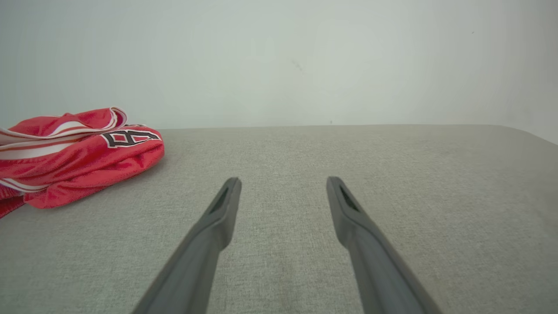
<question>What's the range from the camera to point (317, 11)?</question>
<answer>approximately 0.548 m</answer>
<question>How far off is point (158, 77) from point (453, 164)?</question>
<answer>approximately 0.674 m</answer>
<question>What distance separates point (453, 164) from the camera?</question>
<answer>approximately 0.295 m</answer>
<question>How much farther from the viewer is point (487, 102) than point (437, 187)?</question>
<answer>approximately 0.533 m</answer>
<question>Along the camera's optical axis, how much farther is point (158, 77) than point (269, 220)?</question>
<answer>approximately 0.359 m</answer>
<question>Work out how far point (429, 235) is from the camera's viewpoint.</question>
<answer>approximately 0.205 m</answer>
